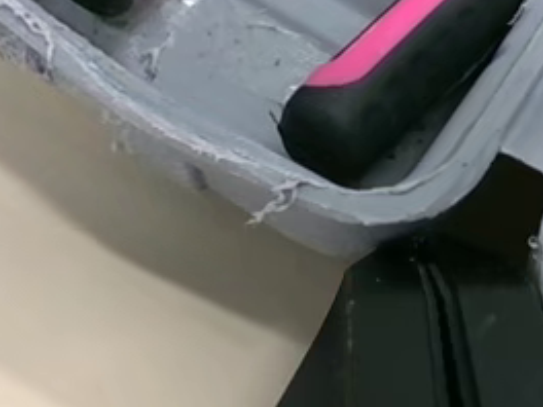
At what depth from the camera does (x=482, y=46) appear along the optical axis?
3.67 inches

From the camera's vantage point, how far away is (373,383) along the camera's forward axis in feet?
0.208

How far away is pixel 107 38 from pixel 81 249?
2.7 cm

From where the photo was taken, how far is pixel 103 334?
9.9cm

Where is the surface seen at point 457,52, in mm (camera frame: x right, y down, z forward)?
(21, -17, 91)

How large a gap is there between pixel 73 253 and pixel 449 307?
0.051 meters

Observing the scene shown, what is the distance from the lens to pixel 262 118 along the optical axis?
9.9 cm

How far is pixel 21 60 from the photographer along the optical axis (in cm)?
9.1

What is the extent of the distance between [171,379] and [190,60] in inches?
1.54

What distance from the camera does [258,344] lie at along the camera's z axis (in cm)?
9.7

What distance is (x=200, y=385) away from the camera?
9.6 centimetres

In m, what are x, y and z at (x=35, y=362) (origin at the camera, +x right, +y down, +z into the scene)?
(-0.028, 0.019, 0.098)

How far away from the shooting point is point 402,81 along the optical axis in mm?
88

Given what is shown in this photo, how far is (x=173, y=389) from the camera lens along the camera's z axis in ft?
0.314

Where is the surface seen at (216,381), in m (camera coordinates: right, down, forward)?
(-0.006, 0.021, 0.096)

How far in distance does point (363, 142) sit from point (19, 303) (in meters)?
0.046
